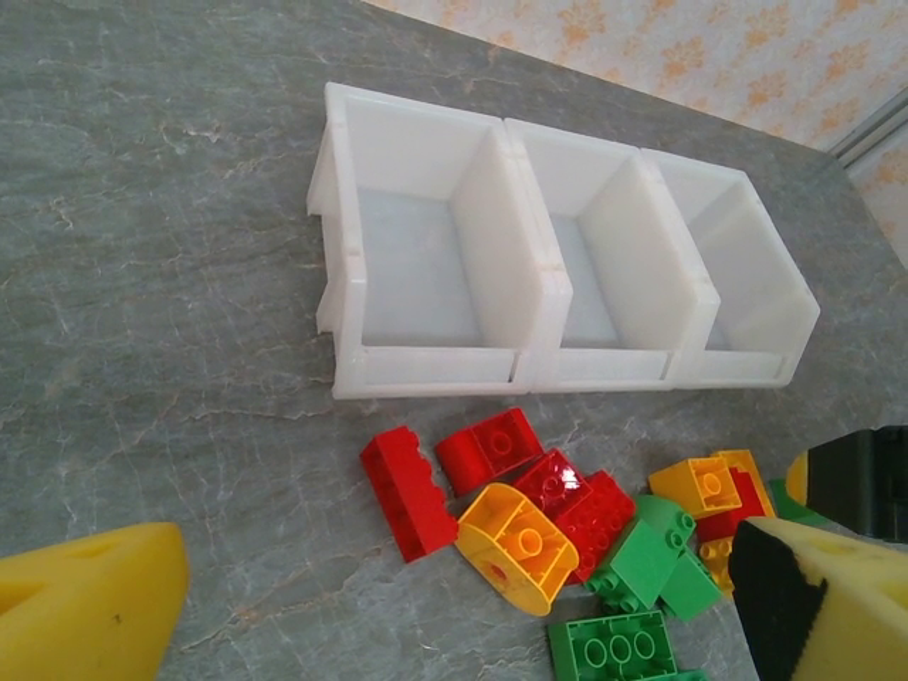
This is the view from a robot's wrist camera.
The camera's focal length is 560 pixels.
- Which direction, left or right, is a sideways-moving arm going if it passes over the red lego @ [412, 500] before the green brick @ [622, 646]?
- right
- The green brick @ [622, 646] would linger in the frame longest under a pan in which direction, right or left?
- right
